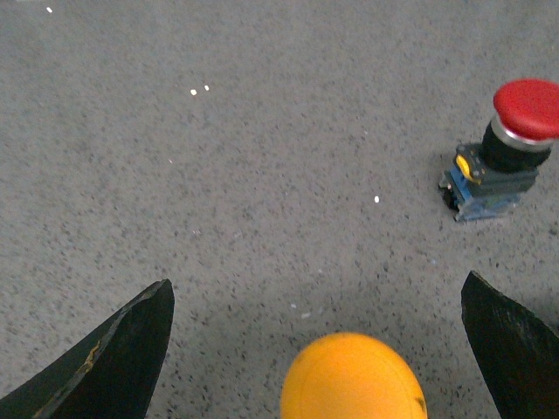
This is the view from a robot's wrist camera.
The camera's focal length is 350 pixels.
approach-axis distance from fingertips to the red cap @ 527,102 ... 8.5 cm
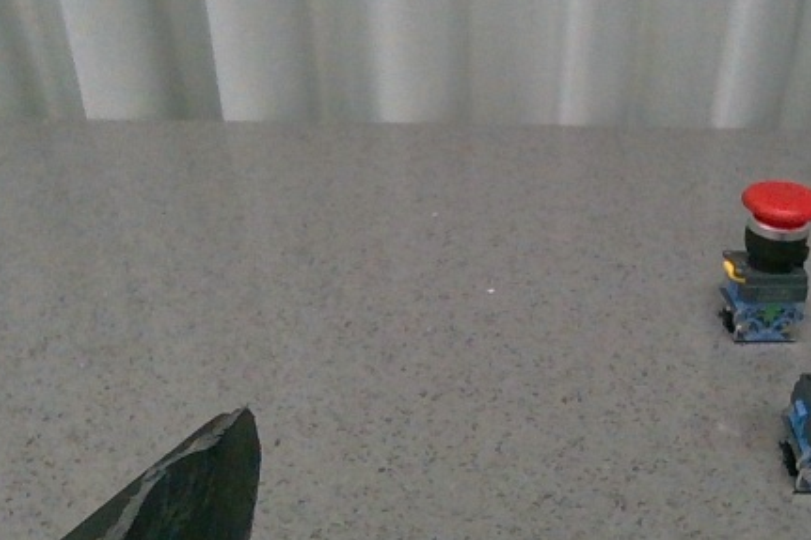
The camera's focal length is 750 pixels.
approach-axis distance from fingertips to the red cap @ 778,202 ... 24.6 cm
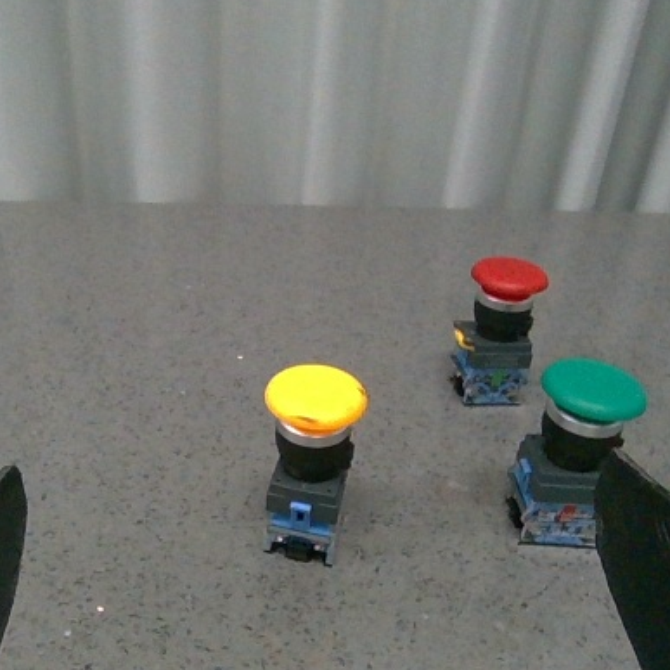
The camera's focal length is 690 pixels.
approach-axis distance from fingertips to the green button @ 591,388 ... 14.4 cm
